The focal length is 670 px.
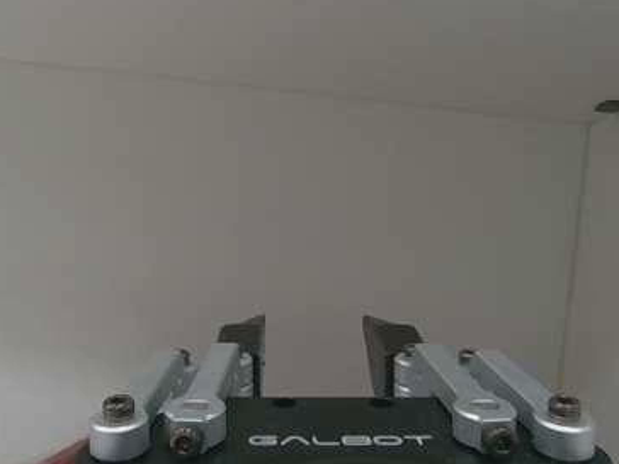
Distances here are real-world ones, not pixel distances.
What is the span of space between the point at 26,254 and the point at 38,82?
0.355 feet

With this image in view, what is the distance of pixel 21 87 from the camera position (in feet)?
1.34

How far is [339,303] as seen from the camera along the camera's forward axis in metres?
0.39

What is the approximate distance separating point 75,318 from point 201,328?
0.08 m

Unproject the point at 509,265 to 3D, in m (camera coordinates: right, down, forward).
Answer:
(0.113, 0.019, 0.383)

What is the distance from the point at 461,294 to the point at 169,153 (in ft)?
0.63

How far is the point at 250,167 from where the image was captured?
396 mm

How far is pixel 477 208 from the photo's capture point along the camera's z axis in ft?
1.26

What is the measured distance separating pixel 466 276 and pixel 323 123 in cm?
12.1

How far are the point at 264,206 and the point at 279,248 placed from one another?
0.03 metres

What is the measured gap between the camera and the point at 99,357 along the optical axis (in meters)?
0.41

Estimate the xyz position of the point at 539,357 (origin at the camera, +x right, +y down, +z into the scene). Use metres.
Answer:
(0.128, 0.070, 0.380)

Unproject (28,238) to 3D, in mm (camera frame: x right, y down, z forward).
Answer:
(-176, 4, 410)

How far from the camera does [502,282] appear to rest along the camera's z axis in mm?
384

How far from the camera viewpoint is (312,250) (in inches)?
15.48

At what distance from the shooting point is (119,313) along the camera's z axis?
40.4 centimetres

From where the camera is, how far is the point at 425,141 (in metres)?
0.39

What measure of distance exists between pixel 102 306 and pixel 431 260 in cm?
19.9
